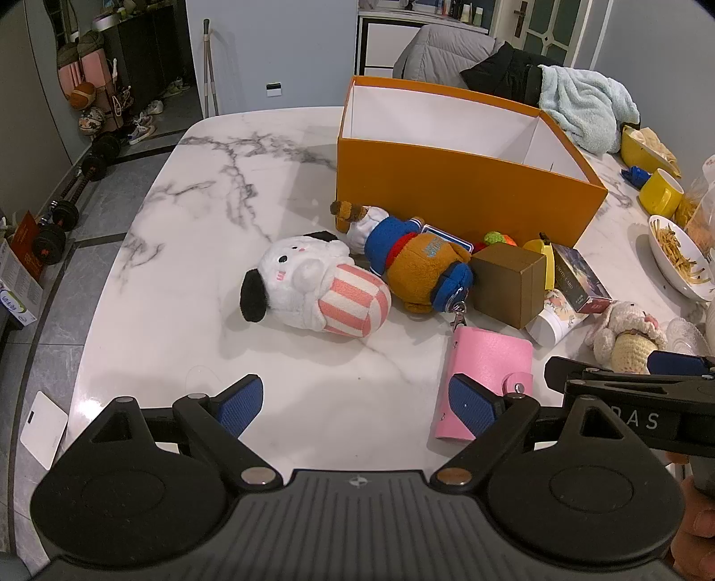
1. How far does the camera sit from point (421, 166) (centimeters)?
27.7
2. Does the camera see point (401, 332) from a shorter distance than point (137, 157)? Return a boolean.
true
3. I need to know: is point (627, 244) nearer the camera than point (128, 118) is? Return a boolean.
true
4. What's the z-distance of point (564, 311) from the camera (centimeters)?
27.5
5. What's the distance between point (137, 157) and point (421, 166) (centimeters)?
221.7
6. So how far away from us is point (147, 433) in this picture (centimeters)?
7.0
